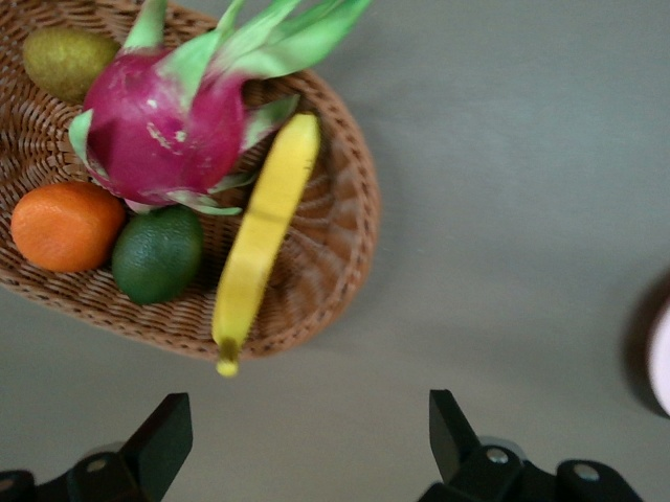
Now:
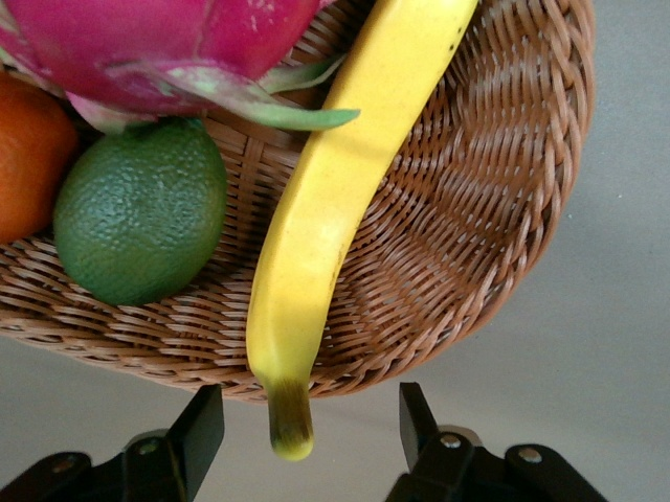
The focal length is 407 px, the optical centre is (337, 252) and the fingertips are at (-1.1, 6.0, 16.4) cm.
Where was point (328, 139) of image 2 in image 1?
[251, 213]
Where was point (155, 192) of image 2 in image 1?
[163, 242]
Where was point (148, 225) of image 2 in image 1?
[159, 258]
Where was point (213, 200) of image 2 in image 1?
[192, 245]
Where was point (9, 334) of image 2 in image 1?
[84, 319]
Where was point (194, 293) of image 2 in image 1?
[186, 300]
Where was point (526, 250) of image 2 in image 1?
[357, 267]
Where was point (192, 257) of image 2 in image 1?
[182, 275]
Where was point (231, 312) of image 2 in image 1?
[207, 310]
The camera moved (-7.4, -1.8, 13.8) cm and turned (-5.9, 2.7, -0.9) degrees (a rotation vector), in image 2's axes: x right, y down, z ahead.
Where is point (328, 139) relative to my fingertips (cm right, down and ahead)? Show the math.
Same point in image 1: (251, 213)
Lens distortion: small
Without the rotation = (251, 213) rotated by (5.9, -2.7, 0.9) degrees = (230, 168)
Parallax in x = 230 - 328 = -98 px
Pixels from centre = 230 - 337 = -107 px
Depth = (focal length · move right - pixels from centre · move ahead) / parallax = (407 · (-7.4) - (-107) · 13.8) / (-98) = (-3011.8 - (-1476.6)) / (-98) = -1535.2 / (-98) = 15.7 cm
Right of the camera = (x - centre x) · depth / focal length = (328 - 337) · 15.7 / 407 = -0.3 cm
Down from the camera = (y - centre y) · depth / focal length = (139 - 252) · 15.7 / 407 = -4.4 cm
From the fingertips = (right, down, depth) - fingertips = (-0.3, -4.4, 15.7) - (-1.1, 6.0, 16.4) = (0.8, -10.4, -0.7) cm
Between the fingers? no
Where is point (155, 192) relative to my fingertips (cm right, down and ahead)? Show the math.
Same point in image 1: (163, 242)
Lens distortion: small, but the shift is too small to rely on once the turn is undone
Depth ≈ 14.6 cm
Right of the camera = (x - centre x) · depth / focal length = (155 - 337) · 14.6 / 407 = -6.5 cm
Down from the camera = (y - centre y) · depth / focal length = (192 - 252) · 14.6 / 407 = -2.2 cm
From the fingertips = (right, down, depth) - fingertips = (-6.5, -2.2, 14.6) - (-1.1, 6.0, 16.4) = (-5.4, -8.2, -1.8) cm
Between the fingers? no
